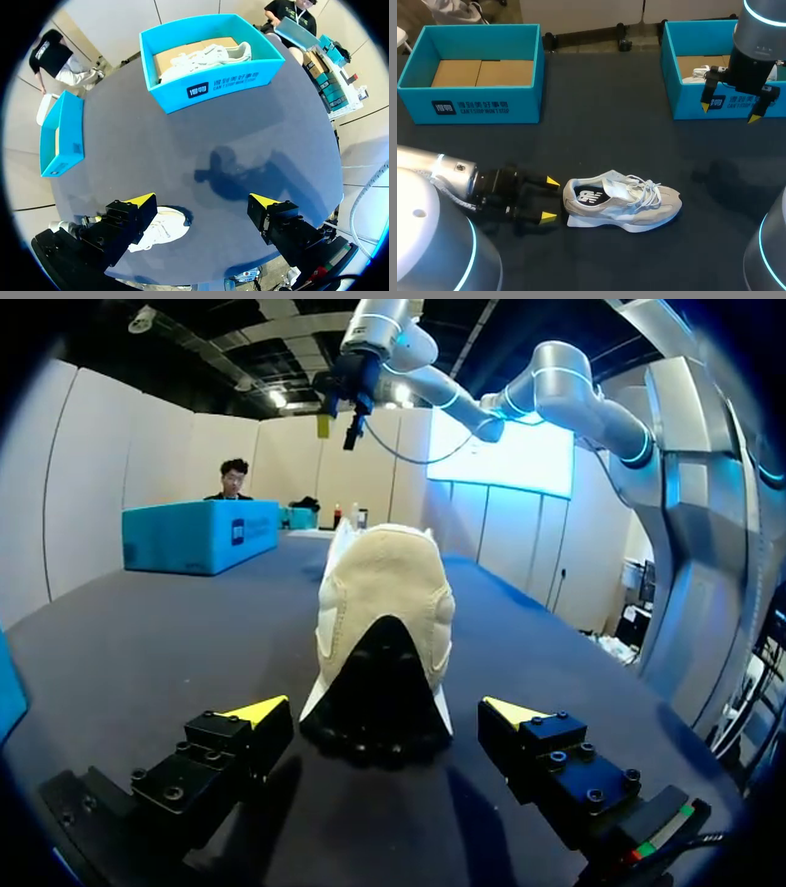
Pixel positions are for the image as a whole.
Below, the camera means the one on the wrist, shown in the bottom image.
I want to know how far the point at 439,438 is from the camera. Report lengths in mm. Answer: ~1693 millimeters
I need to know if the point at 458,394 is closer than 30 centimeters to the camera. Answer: no
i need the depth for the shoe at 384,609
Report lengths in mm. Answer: ~109 millimeters
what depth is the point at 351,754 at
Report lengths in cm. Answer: ~13.1 centimeters
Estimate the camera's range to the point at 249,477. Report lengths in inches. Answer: ~94.7 inches
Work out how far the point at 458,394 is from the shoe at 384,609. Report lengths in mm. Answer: ~719 millimeters
